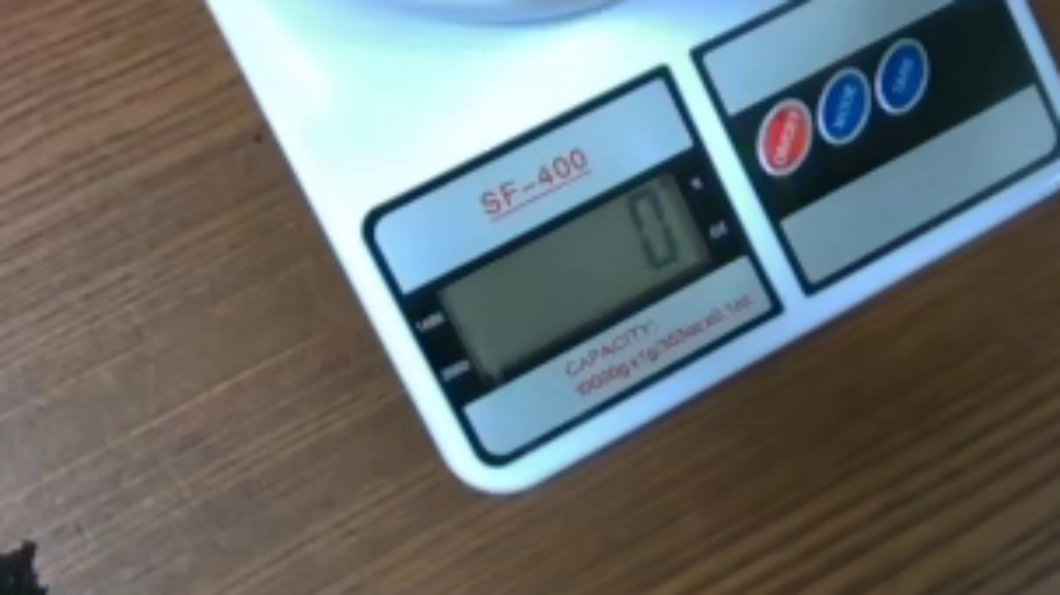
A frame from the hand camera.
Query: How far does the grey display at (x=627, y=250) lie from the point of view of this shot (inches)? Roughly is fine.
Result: Looks like 9 inches.
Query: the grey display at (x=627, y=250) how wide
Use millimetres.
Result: Maybe 20 millimetres.
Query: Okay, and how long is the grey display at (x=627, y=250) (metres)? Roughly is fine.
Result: around 0.05 metres
